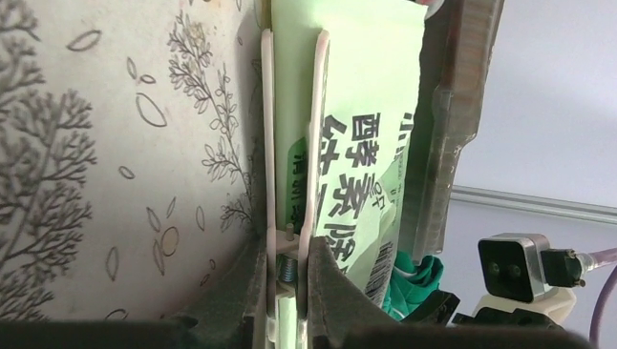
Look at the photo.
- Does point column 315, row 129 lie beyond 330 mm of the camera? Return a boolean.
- false
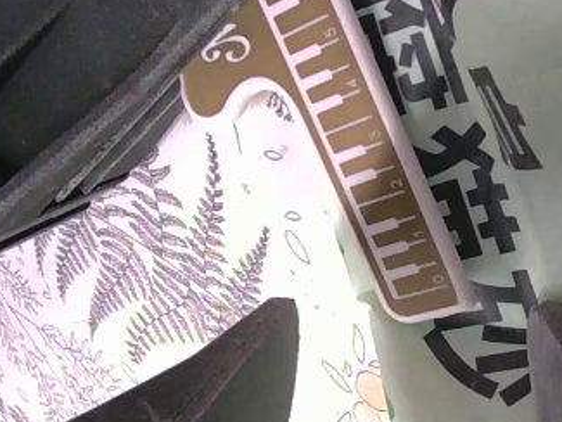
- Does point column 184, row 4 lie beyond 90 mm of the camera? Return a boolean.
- true
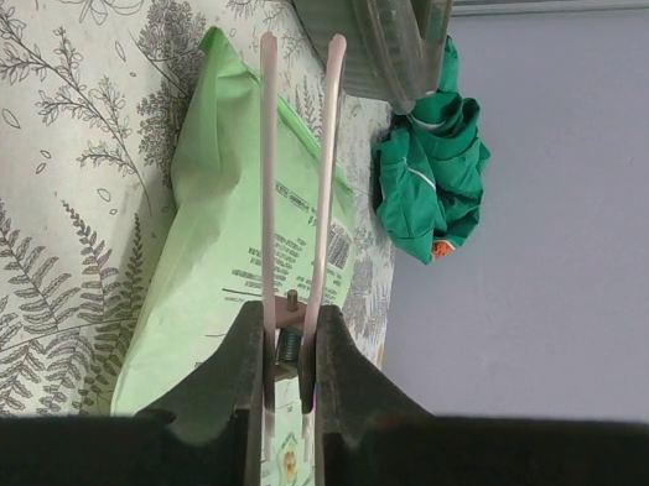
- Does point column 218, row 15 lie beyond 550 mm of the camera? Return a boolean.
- false
